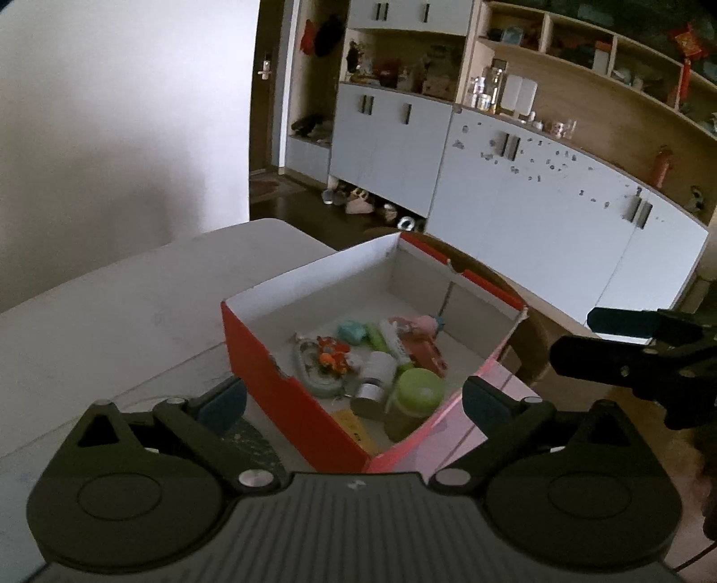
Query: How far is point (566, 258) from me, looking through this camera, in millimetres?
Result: Roughly 1564 mm.
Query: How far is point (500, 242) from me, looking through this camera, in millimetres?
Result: Roughly 1808 mm.
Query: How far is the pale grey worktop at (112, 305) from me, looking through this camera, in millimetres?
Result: Roughly 398 mm.
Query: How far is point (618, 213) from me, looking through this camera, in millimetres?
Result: Roughly 1260 mm.
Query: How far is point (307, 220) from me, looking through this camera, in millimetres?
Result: Roughly 2268 mm.
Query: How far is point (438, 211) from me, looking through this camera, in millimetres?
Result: Roughly 2008 mm.
